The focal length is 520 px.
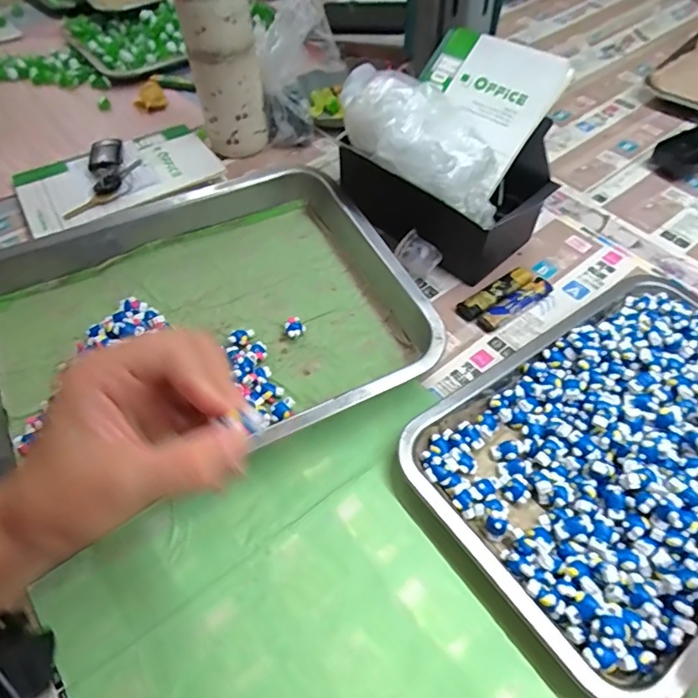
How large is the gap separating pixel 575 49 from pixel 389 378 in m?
0.67

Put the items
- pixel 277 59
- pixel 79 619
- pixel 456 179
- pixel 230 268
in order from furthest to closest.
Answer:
pixel 277 59 → pixel 230 268 → pixel 456 179 → pixel 79 619

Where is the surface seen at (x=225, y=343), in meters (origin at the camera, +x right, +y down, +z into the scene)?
(-0.106, -0.005, 0.445)

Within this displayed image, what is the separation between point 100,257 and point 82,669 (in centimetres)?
34.0

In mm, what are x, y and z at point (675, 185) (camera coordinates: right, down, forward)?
(365, -182, 582)

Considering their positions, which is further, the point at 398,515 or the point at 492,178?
the point at 492,178

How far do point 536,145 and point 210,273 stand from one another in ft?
1.08

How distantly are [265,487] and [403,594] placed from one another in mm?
119

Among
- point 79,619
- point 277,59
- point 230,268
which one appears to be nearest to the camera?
point 79,619

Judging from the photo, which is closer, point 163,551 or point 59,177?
point 163,551

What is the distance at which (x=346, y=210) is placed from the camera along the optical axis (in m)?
0.48

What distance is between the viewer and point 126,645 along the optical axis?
30.9cm

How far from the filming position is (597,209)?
0.56 meters

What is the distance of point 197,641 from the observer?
311mm

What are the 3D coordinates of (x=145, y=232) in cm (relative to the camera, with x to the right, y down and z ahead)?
(-19.3, -11.1, 49.6)

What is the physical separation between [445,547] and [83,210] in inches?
19.00

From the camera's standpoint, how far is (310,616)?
1.044ft

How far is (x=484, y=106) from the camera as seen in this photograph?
49.4 centimetres

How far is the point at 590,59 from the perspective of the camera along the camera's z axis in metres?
0.76

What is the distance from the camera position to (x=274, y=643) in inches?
12.16

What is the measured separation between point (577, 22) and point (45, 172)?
0.79 meters

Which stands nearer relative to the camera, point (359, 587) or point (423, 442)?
point (359, 587)

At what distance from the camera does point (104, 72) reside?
2.475 ft
